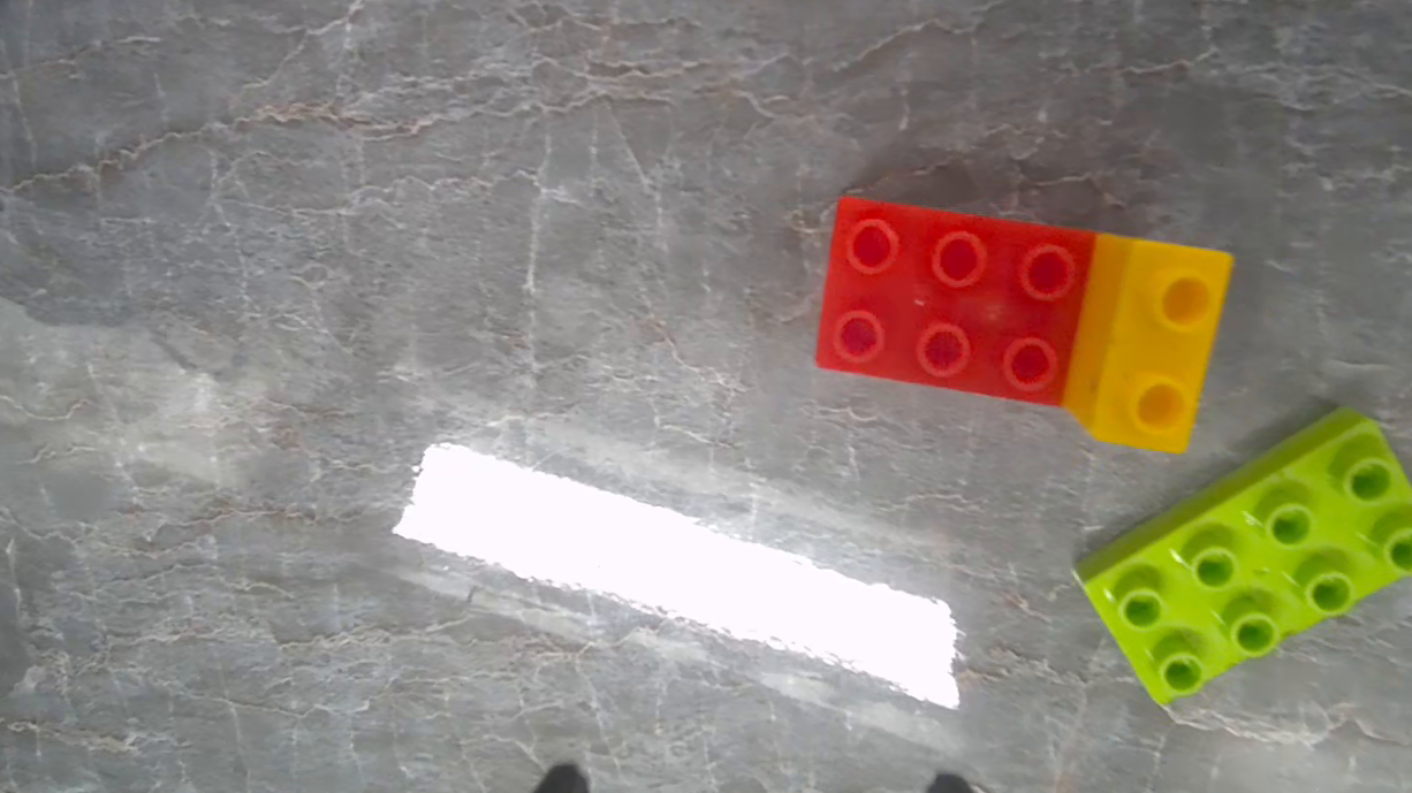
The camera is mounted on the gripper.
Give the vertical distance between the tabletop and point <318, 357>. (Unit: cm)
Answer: about 0.0 cm
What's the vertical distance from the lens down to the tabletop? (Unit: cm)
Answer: about 17.1 cm
